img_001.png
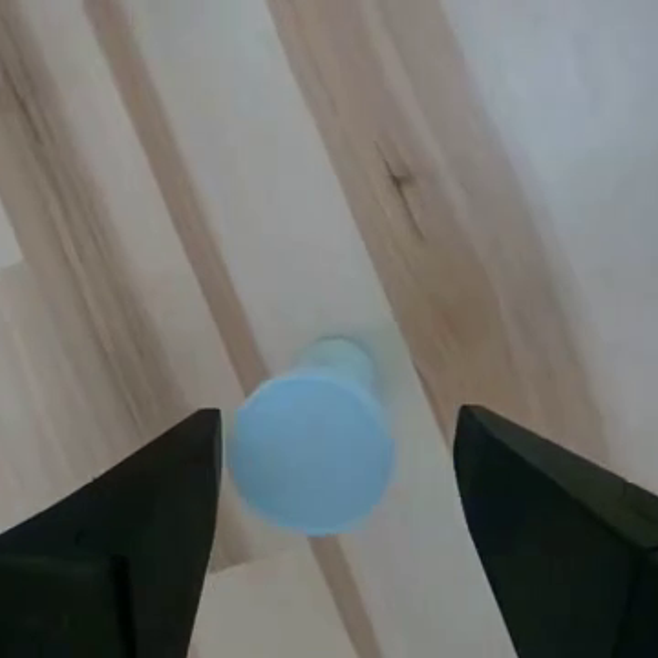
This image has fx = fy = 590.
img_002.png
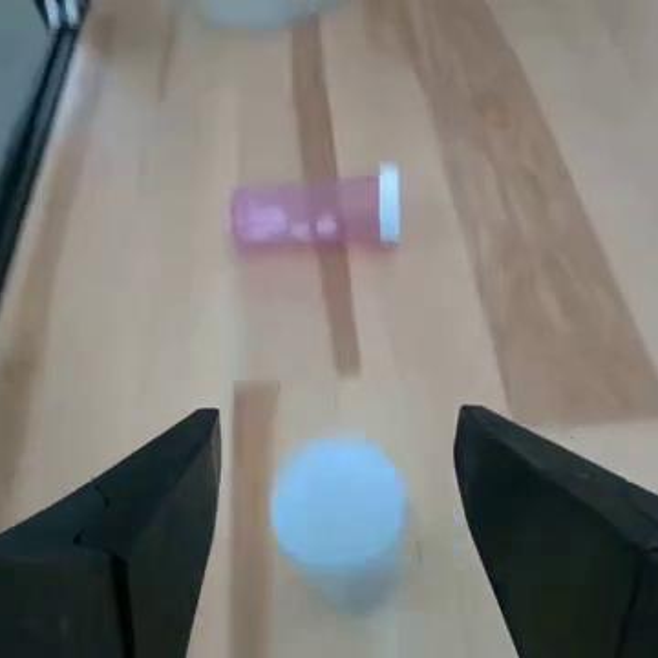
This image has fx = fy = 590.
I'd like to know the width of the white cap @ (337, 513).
A gripper closing on the white cap @ (337, 513) needs an opening of about 1.0 inches.
